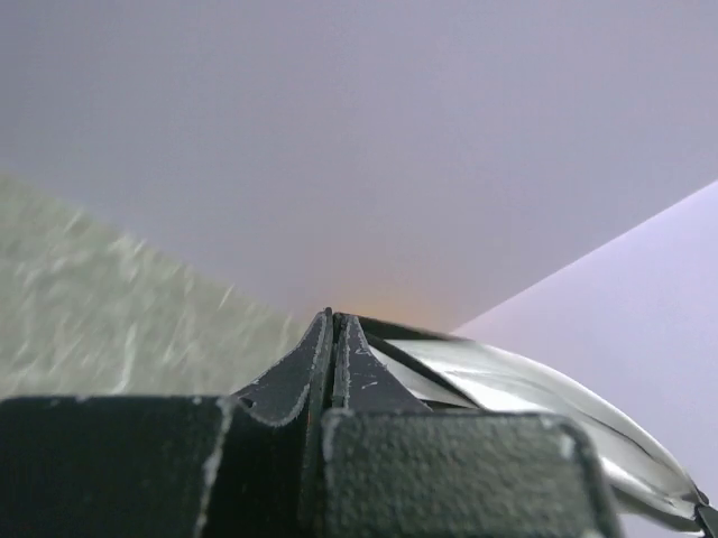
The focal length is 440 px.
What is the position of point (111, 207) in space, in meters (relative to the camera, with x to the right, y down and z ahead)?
(-0.392, -0.102, 0.695)

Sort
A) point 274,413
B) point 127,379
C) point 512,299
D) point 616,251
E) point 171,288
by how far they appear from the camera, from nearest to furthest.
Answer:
point 274,413
point 127,379
point 171,288
point 616,251
point 512,299

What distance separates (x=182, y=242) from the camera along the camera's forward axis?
767 millimetres

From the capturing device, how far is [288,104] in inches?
24.15

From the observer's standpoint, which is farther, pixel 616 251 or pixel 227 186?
pixel 616 251

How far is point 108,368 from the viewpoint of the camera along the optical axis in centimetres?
55.9

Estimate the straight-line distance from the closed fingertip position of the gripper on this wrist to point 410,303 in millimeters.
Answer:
846

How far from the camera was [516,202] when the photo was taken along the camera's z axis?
0.80 m

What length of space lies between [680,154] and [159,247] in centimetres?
92.4

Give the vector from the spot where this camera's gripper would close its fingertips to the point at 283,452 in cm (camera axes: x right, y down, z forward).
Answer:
(-0.2, 0.2, -10.3)

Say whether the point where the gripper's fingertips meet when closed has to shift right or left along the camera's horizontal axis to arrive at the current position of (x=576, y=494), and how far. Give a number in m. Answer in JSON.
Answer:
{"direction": "right", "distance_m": 0.021}

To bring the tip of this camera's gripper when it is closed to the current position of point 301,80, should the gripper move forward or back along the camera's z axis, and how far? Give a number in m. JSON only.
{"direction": "forward", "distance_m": 0.440}

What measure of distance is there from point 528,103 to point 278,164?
1.286 ft

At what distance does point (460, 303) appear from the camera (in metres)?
1.01

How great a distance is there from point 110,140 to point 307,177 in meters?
0.29

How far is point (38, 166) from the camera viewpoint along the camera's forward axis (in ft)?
2.06

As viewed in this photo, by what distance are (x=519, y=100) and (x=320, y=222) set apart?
374 millimetres

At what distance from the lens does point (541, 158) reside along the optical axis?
0.74 meters

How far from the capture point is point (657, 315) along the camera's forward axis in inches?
31.52

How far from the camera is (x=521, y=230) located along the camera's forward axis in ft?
2.81

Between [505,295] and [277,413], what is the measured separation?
1.00 metres

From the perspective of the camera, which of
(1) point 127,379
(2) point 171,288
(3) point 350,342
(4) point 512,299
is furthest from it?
(4) point 512,299

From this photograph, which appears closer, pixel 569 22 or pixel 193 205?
pixel 569 22

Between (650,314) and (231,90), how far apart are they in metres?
0.81

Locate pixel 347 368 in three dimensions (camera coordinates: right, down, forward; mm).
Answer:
(-2, 21, 97)

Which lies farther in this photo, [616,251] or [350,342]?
[616,251]

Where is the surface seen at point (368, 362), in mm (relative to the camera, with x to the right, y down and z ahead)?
(3, 21, 101)
